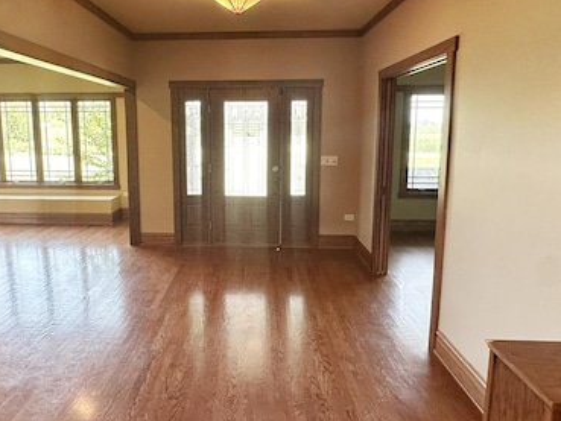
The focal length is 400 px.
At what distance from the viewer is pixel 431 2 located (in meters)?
2.96

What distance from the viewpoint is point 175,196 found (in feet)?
17.0

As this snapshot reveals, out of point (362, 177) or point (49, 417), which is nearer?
point (49, 417)

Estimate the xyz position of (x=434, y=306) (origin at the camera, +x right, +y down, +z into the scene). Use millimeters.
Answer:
(1073, 673, 3084)

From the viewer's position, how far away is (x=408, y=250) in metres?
5.64

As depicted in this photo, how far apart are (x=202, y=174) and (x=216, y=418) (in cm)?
340

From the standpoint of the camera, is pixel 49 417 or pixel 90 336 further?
pixel 90 336

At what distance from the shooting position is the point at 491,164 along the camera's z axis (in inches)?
91.2

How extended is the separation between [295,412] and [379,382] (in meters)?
0.63

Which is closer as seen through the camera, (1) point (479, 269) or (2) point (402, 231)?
(1) point (479, 269)

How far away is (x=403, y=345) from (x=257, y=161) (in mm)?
2846

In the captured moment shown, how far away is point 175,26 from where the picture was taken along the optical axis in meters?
4.40

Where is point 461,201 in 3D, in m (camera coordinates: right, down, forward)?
(1.11, -0.07, 2.66)

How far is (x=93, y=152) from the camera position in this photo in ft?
21.4

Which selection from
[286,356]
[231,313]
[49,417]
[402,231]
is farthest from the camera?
[402,231]

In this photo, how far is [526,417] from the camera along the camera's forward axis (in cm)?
138

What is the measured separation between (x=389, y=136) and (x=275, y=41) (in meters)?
1.86

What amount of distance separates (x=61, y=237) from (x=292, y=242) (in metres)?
3.40

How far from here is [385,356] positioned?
298cm

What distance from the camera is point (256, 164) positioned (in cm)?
516

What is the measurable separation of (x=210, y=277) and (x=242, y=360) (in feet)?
5.21

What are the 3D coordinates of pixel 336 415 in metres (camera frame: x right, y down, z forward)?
(0.29, 1.12, 2.34)

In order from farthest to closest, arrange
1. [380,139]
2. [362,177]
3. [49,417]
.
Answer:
[362,177]
[380,139]
[49,417]
